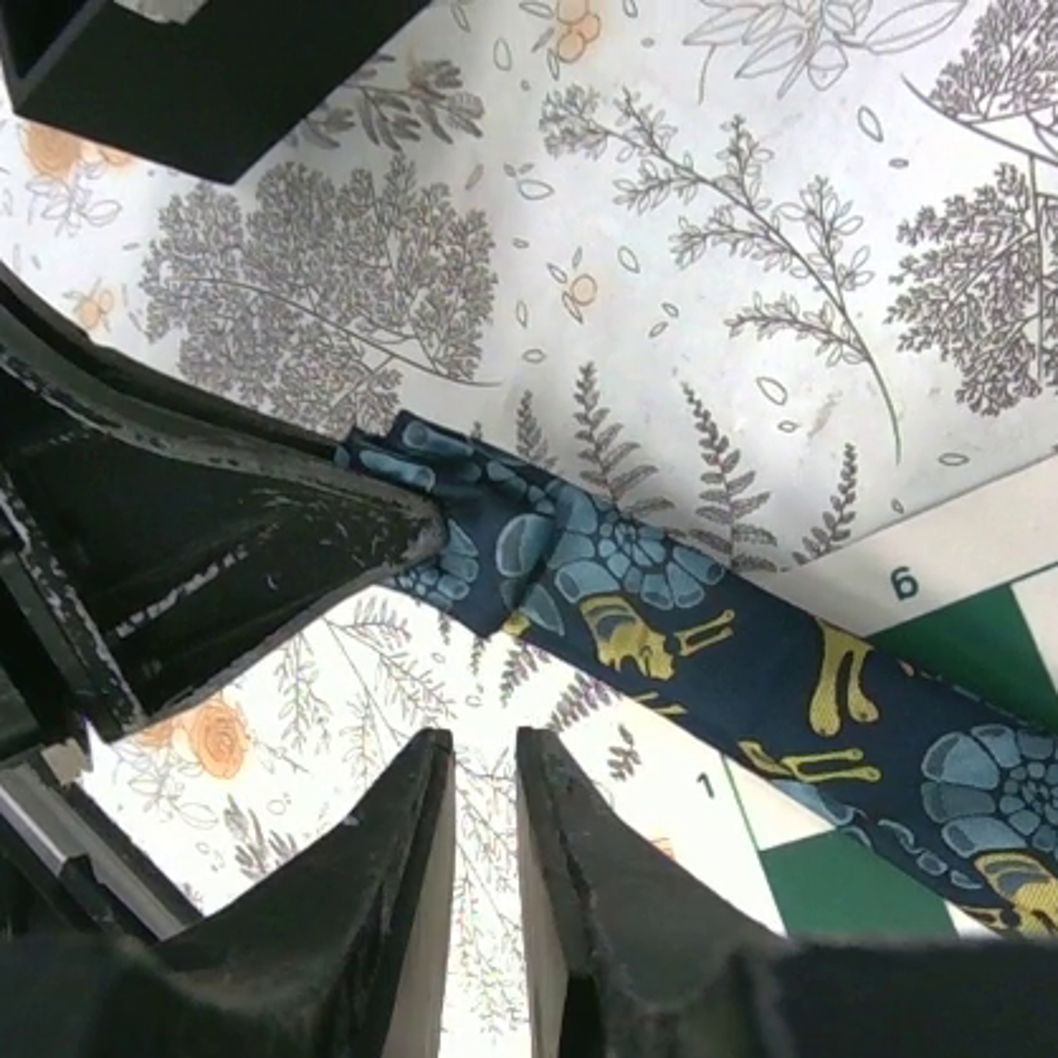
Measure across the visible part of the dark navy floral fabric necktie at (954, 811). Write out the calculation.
True size ≈ 3.7 cm
Edges: (920, 878), (1005, 714)
Apparent size = sqrt((1005 - 920)^2 + (878 - 714)^2) = 185 px
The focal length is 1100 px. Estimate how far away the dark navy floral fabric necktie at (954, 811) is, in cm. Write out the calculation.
Distance = focal length * true size / apparent size = 1100 * 3.7 / 185 = 22.0 cm
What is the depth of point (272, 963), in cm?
7.4
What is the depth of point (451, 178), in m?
0.302
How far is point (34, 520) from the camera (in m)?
0.191
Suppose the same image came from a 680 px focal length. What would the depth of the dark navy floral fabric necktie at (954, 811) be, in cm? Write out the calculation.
Distance = focal length * true size / apparent size = 680 * 3.7 / 185 = 13.6 cm
